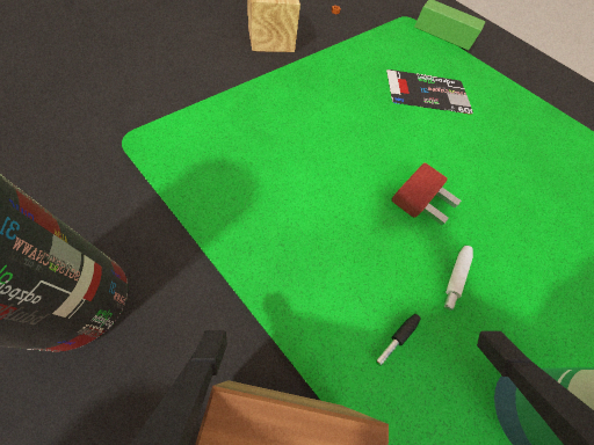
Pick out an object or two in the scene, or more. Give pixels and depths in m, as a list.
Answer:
- card (428, 92): 0.289 m
- plug (458, 277): 0.183 m
- block (273, 24): 0.270 m
- charger (424, 192): 0.204 m

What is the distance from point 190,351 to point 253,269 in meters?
0.06

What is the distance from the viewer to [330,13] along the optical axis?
34.7 cm

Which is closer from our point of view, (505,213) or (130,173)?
(130,173)

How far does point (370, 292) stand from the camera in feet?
0.59

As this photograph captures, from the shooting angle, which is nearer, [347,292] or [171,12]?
[347,292]

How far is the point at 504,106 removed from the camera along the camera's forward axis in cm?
29.5

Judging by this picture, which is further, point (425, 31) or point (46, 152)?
point (425, 31)

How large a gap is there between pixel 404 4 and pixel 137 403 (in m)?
0.52

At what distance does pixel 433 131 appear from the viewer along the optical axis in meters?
0.26

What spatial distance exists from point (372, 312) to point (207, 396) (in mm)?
105

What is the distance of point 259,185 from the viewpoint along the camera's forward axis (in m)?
0.21

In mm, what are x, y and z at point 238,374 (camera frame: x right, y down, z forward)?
(-32, 83, 150)

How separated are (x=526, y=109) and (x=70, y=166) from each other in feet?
1.41

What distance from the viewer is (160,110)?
0.23m

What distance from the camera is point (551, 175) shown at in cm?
25.3

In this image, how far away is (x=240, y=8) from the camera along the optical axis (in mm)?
326

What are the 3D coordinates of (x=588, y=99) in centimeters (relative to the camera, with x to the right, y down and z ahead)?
(34.8, -14.7, 32.9)
